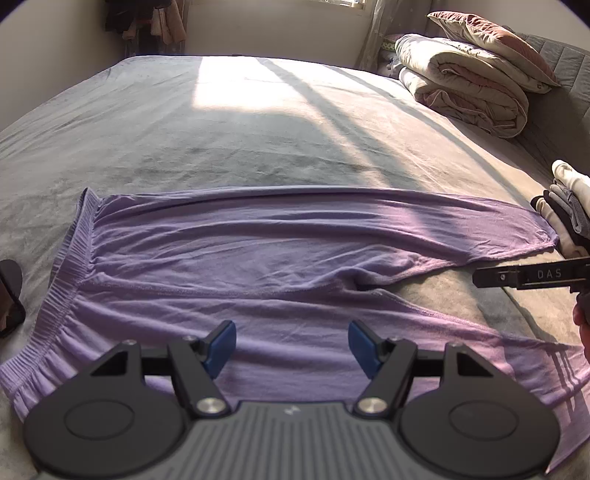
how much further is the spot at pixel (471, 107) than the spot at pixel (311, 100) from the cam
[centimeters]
18.6 centimetres
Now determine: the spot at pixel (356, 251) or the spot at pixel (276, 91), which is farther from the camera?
The spot at pixel (276, 91)
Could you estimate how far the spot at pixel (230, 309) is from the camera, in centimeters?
18.6 centimetres
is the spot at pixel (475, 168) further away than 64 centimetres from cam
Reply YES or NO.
NO
